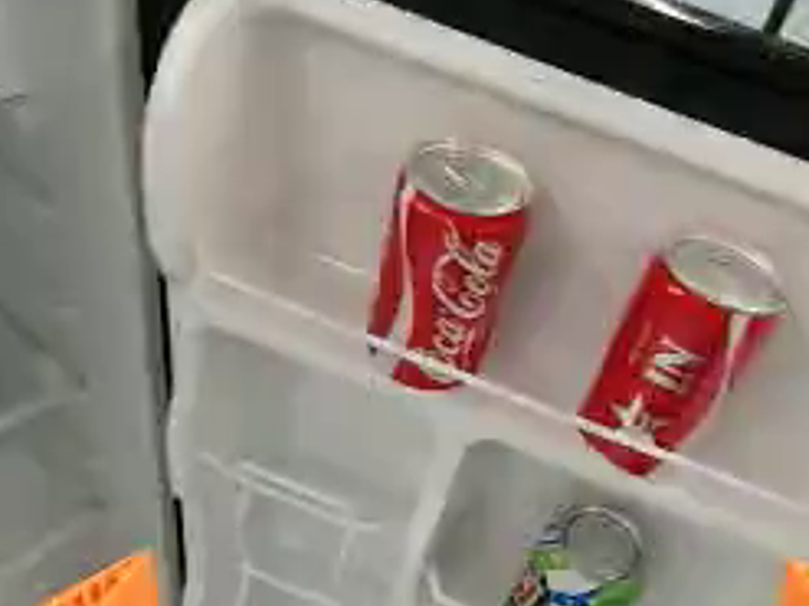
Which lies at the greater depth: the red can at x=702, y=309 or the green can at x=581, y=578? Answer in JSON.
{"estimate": "green can"}

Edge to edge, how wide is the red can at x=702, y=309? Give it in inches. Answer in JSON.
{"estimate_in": 2.0}

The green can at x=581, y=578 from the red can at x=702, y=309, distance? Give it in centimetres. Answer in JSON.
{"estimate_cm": 18.6}

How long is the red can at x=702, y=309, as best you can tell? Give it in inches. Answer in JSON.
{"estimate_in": 3.6}

